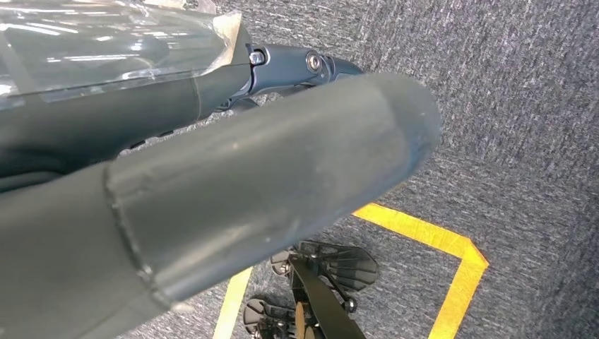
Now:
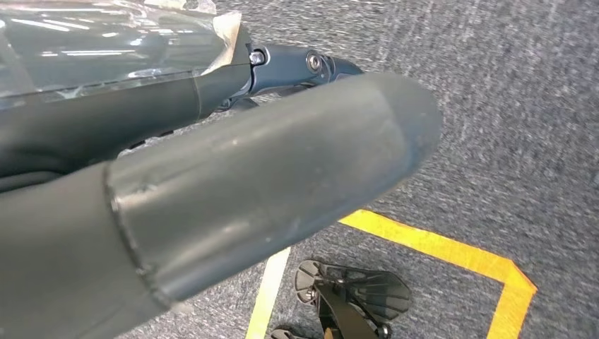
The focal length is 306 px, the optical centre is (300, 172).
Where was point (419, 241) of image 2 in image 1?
[389, 219]
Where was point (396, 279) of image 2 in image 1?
[365, 254]
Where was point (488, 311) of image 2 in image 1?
[445, 283]
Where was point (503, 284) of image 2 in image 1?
[460, 260]
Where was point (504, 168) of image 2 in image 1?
[471, 154]
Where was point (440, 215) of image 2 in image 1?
[409, 195]
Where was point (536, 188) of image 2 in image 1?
[497, 174]
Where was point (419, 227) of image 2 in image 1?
[390, 207]
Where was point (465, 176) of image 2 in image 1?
[434, 160]
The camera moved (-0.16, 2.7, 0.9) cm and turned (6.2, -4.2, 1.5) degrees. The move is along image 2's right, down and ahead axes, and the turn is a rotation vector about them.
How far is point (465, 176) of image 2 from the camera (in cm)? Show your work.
Match in image 1: (434, 160)
Lens distortion: small
Corrected for the turn = (434, 160) rotated by (-6.2, 4.2, -1.5) degrees = (462, 189)
Shift in y = 189 - 176 = 13 px
Pixels from centre = 189 - 172 = 17 px
Depth = (focal length * move down - pixels from centre * move ahead) / shift = (306 * 2.7 - 17 * 0.9) / 13 = (826.2 - 15.3) / 13 = 810.9 / 13 = 62.4 cm
